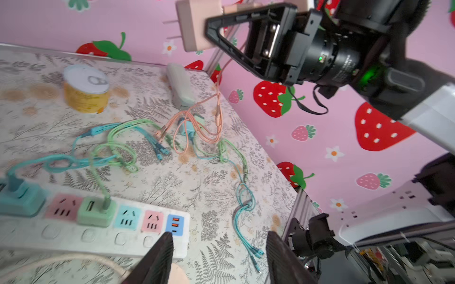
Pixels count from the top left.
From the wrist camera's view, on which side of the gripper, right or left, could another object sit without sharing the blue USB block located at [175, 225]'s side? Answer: right
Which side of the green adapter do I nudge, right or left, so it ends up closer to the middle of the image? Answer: left
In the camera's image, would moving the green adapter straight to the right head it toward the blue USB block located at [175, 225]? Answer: yes
